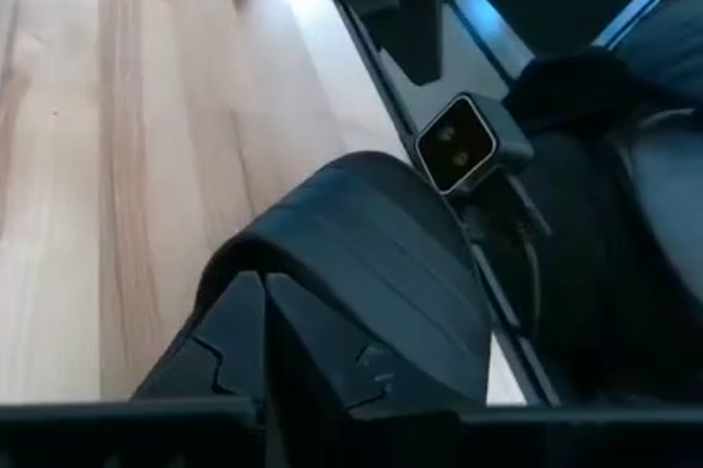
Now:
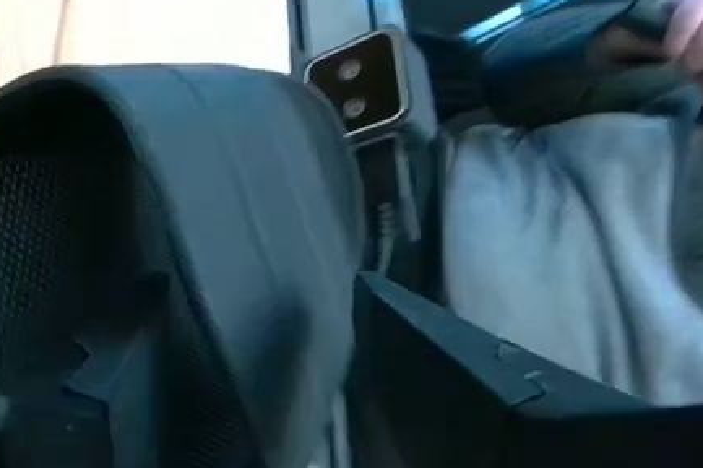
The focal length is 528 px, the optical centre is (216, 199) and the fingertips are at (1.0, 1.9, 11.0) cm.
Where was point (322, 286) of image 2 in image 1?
[448, 294]
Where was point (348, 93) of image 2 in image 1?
[451, 149]
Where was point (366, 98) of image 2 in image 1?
[465, 149]
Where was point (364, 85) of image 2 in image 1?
[460, 141]
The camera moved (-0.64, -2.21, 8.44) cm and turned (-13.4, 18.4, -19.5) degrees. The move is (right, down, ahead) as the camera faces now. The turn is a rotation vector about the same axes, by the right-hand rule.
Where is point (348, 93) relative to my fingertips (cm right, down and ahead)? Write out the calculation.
Same point in image 1: (451, 149)
Lens distortion: small
With the camera's turn undone = (451, 149) rotated by (13.4, -18.4, 19.5) degrees = (298, 82)
Parallax in x = 298 − 348 = -50 px
Pixels from centre = 298 − 216 = 82 px
Depth = (focal length × move right − pixels from centre × move ahead) / parallax = (528 × (-0.64) − 82 × 8.44) / (-50) = (-337.92 − 692.08) / (-50) = -1030 / (-50) = 20.6 cm
Right of the camera = (x − centre x) × depth / focal length = (348 − 216) × 20.6 / 528 = 5.2 cm
Down from the camera = (y − centre y) × depth / focal length = (93 − 199) × 20.6 / 528 = -4.1 cm
Offset = (right, down, depth) − fingertips = (5.2, -4.1, 20.6) − (1.0, 1.9, 11.0) = (4.2, -6.0, 9.6) cm
Between the fingers? no
